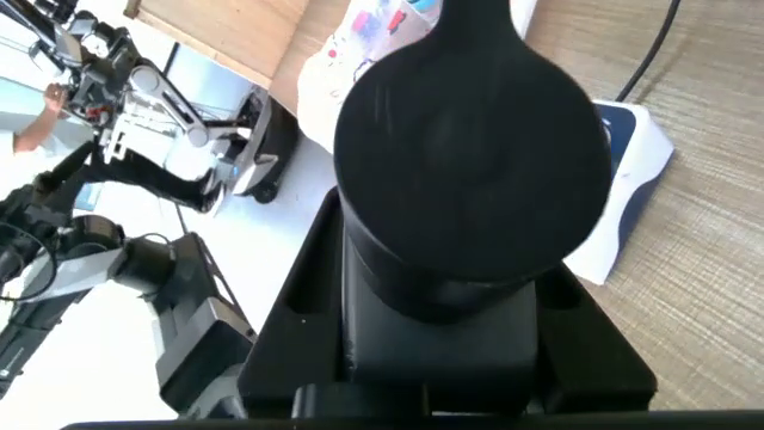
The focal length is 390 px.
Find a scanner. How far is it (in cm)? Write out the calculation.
Pixel: (632, 179)
Edges: (608, 275), (637, 105)
Size in the image = sqrt((637 - 608)^2 + (275 - 105)^2) = 172 px
True size ≈ 11.3 cm
Depth = focal length * true size / size in the image = 390 * 11.3 / 172 = 25.6 cm
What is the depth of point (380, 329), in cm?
7.0
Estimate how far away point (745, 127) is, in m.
0.242
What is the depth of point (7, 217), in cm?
47.4
